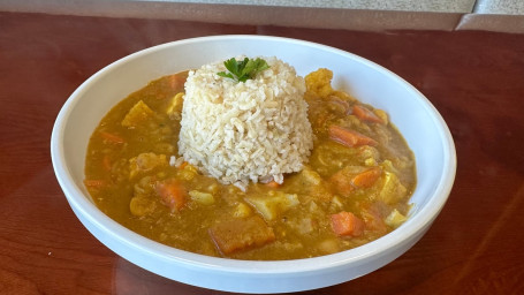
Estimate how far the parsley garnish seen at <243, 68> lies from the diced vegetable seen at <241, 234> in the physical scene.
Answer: Roughly 11.6 cm.
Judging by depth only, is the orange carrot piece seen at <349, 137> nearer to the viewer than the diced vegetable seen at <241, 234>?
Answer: No.
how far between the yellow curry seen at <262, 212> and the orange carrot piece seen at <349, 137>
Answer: Roughly 9.0 cm.
